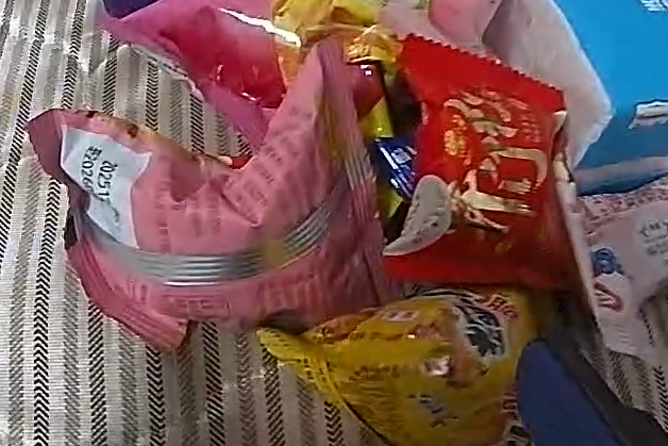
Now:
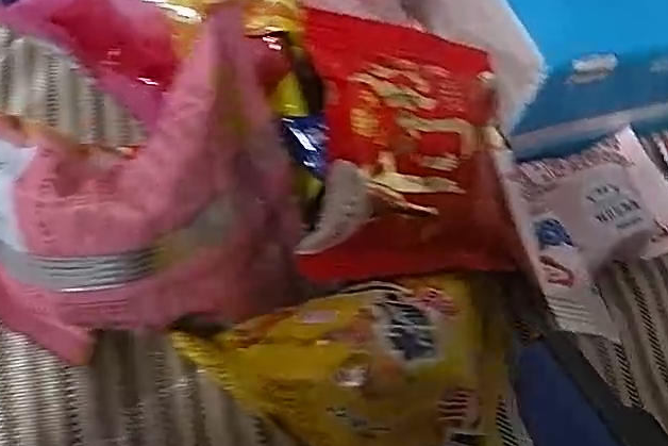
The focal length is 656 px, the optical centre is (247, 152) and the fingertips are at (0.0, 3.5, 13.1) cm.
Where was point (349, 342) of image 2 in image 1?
[434, 336]
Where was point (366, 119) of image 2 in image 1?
[456, 141]
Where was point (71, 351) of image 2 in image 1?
[165, 339]
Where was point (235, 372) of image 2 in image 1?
[318, 365]
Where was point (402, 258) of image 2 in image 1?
[476, 268]
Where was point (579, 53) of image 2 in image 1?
[642, 98]
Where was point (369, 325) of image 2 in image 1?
[451, 322]
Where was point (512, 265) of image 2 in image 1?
[568, 286]
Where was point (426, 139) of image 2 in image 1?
[505, 164]
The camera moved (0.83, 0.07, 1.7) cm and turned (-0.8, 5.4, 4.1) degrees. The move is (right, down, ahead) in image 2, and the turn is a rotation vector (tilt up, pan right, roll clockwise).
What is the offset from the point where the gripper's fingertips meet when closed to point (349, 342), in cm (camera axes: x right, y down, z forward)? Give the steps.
In image 1: (434, 336)
Lens distortion: too large to triangulate
Depth by eye ≈ 12.2 cm
Right of the camera ≈ 2.0 cm
Down from the camera ≈ 3.7 cm
From the fingertips = (right, down, depth) - fingertips = (2.0, 3.7, 12.2) - (0.0, 3.5, 13.1) = (2.0, 0.2, -0.9) cm
Between the fingers? yes
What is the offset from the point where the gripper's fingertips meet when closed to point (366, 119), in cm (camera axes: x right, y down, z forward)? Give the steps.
In image 1: (456, 141)
Lens distortion: too large to triangulate
Depth by eye ≈ 14.4 cm
Right of the camera = (x - centre x) · depth / focal length = (366 - 247) · 14.4 / 656 = 2.6 cm
Down from the camera = (y - centre y) · depth / focal length = (119 - 152) · 14.4 / 656 = -0.7 cm
From the fingertips = (right, down, depth) - fingertips = (2.6, -0.7, 14.4) - (0.0, 3.5, 13.1) = (2.6, -4.2, 1.3) cm
Between the fingers? no
